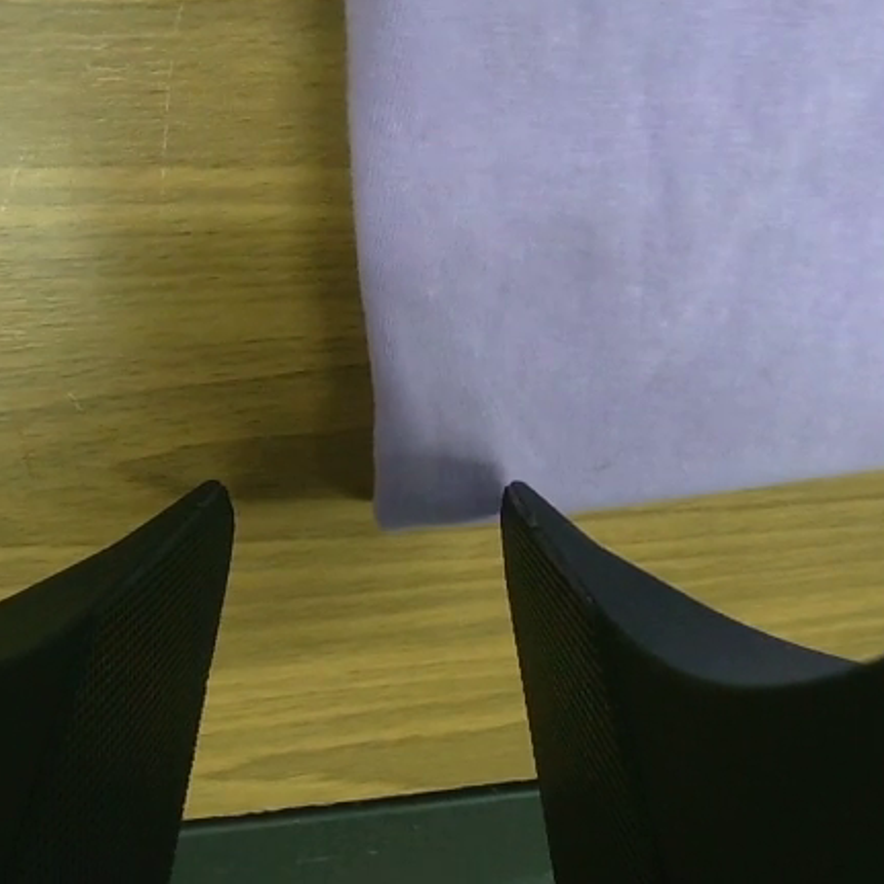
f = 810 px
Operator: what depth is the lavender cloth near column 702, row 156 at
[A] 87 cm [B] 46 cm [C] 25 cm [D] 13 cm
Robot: D
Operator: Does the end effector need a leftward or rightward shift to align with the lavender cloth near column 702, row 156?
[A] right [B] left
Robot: A
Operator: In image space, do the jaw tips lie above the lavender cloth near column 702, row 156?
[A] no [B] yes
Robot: A
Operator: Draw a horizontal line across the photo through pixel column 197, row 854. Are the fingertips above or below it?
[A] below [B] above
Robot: B
